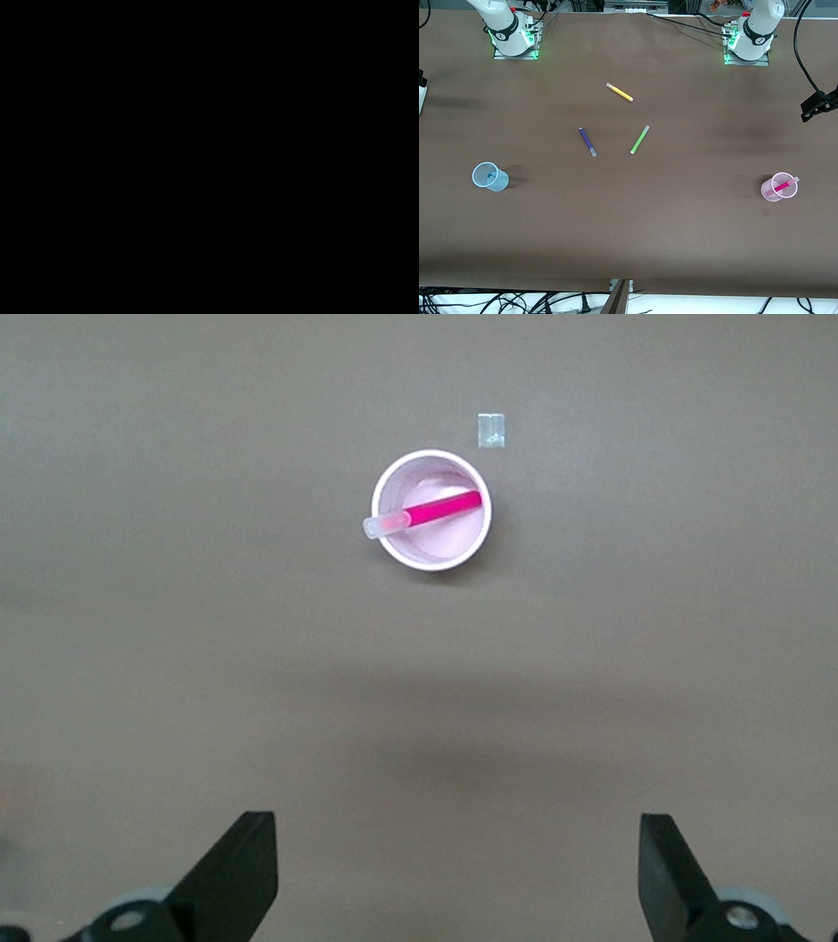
Input: Range to the marker near column 433, row 510, in meters? Roughly is fine. Leave out the unit.
Output: 0.50
Input: Should you shift left or right to be lined up with the marker near column 433, row 510?
Output: left
Input: Need the vertical delta between the gripper's pointing axis and the marker near column 433, row 510 in end-effector coordinates. Answer in meters. Roughly is fine.
Output: 0.10 up
